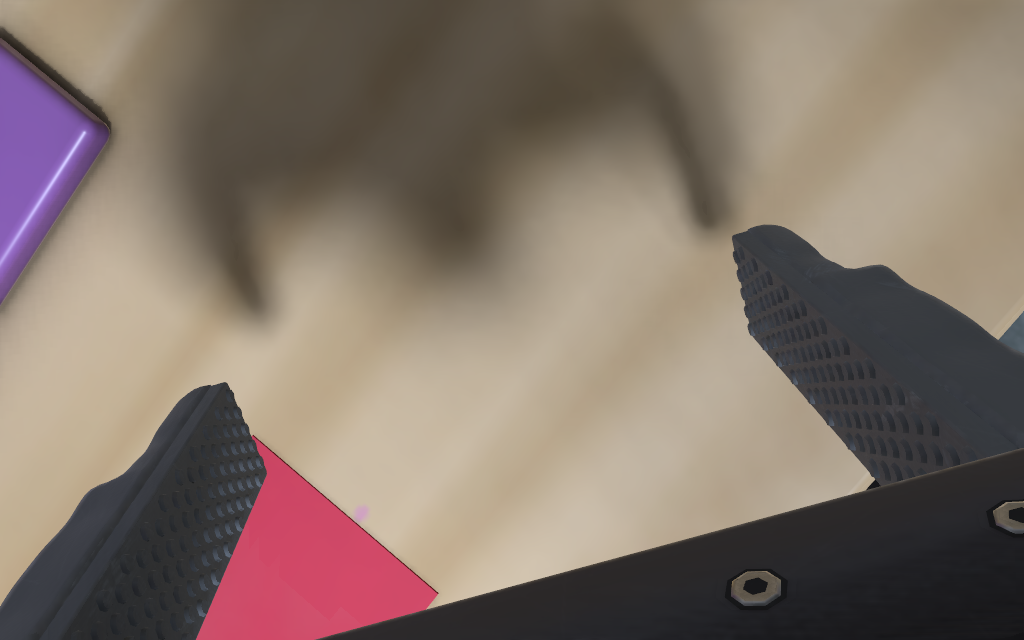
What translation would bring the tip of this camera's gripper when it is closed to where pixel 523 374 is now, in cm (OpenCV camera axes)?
(0.8, 0.7, 4.7)

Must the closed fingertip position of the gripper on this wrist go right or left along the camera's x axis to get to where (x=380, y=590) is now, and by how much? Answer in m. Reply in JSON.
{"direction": "left", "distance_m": 0.033}

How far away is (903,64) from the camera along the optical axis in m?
0.211

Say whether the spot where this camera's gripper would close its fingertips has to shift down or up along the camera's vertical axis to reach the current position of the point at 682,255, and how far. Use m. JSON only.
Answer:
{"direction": "up", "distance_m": 0.025}

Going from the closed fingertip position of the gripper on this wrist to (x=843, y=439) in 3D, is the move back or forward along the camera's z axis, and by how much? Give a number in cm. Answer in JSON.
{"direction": "back", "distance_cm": 4.5}

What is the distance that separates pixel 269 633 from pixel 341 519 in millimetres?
42

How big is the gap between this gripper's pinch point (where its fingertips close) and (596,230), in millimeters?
59

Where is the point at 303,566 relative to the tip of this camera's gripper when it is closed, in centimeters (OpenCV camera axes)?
(-5.5, 6.3, 6.1)

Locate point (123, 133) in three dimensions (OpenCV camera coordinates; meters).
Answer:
(-0.114, -0.055, 0.251)

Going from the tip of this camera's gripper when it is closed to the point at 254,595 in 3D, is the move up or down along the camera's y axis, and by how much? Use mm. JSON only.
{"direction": "down", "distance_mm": 72}

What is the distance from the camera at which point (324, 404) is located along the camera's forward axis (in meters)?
0.244

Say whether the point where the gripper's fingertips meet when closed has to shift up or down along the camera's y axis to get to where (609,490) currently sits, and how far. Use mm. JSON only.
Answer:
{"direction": "down", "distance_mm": 38}

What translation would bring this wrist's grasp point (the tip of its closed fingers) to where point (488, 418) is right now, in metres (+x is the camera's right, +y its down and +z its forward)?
(-0.002, 0.019, 0.050)

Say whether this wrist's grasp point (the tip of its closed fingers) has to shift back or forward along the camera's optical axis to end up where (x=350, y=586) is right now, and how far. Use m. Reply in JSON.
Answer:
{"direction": "forward", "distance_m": 0.059}

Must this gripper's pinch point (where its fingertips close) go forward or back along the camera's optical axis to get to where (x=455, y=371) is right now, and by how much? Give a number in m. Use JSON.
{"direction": "forward", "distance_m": 0.051}

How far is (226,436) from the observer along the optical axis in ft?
0.575

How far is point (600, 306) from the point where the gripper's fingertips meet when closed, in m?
0.052

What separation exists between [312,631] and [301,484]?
0.141 ft

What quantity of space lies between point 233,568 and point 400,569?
0.167 feet

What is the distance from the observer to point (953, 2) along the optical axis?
20.9cm
